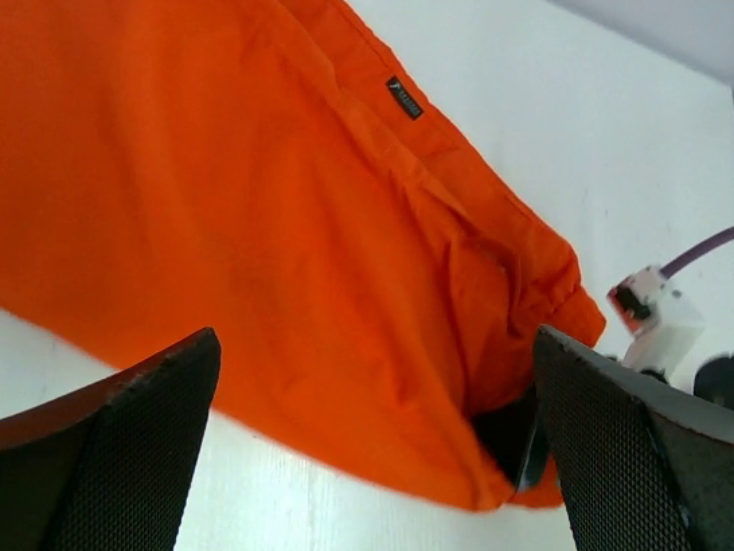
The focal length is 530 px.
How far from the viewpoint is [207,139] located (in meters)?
0.357

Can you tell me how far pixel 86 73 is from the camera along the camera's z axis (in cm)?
32.4

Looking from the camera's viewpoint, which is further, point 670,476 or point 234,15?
point 234,15

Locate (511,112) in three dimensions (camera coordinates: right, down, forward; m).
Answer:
(0.141, -0.159, 0.505)

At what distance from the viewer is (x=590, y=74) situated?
0.573 m

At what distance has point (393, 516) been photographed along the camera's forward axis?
392 millimetres

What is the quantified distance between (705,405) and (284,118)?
1.126 feet

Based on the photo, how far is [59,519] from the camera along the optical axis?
7.7cm

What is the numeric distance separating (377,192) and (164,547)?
320 millimetres

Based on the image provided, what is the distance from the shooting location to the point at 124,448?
0.096 metres

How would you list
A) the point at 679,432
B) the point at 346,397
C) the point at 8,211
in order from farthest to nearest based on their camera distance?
1. the point at 346,397
2. the point at 8,211
3. the point at 679,432

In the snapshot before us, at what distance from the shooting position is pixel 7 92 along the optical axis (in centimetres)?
30.6

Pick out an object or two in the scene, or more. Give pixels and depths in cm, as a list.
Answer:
- small dark label (405, 97): 42.7 cm

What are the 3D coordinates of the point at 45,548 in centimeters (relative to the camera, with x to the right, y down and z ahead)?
(-4.5, 3.9, 7.4)

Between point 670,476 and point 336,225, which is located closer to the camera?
point 670,476

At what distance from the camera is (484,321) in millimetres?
420

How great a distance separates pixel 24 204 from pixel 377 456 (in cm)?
27.6

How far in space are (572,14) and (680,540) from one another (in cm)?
62.1
